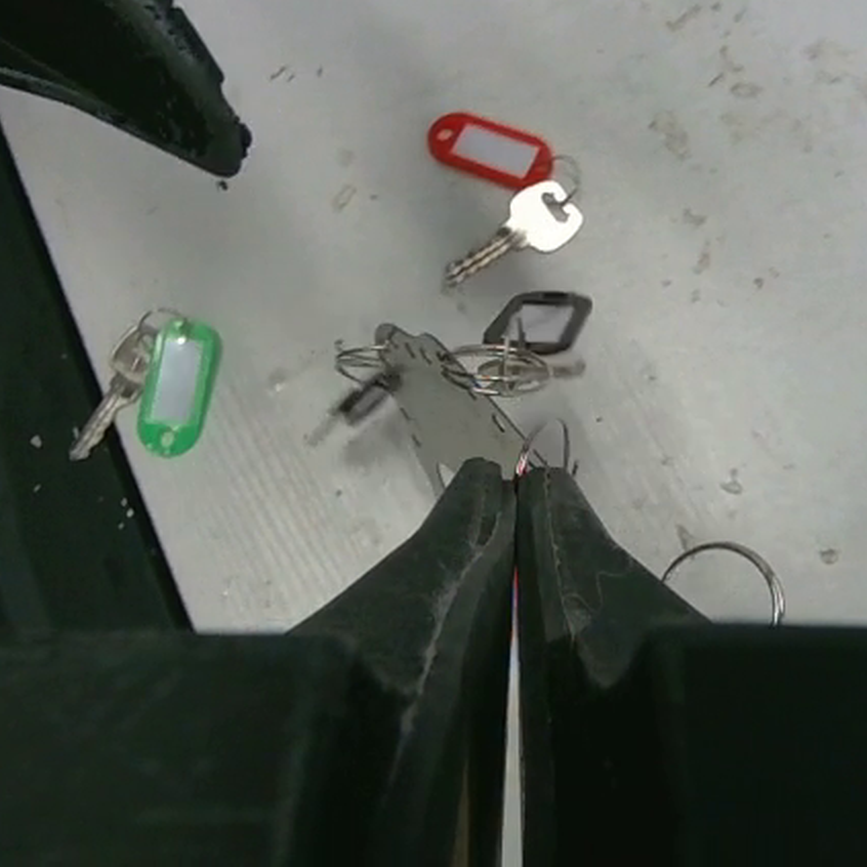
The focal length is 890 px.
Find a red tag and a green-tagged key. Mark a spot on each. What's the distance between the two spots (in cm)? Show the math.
Red tag: at (482, 148), depth ≈ 32.9 cm
Green-tagged key: at (185, 343), depth ≈ 31.8 cm
Offset in the image plane ≈ 12.8 cm
Depth offset = 32.9 − 31.8 = 1.1 cm
Total distance = √(offset in the image plane² + depth offset²) = √(12.8² + 1.1²) = 12.8 cm
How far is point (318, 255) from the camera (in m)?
0.32
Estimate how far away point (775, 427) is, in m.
0.29
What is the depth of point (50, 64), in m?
0.13
